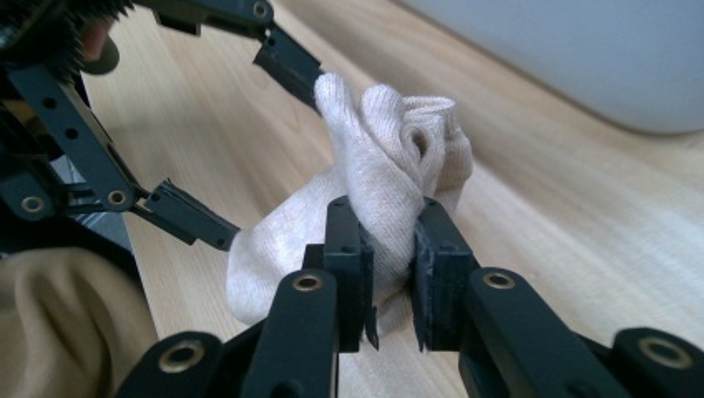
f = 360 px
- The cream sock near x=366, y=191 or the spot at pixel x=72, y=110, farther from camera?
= spot at pixel x=72, y=110
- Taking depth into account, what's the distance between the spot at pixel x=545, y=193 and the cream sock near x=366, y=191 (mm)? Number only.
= 93
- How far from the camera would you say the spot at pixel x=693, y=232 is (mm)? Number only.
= 121
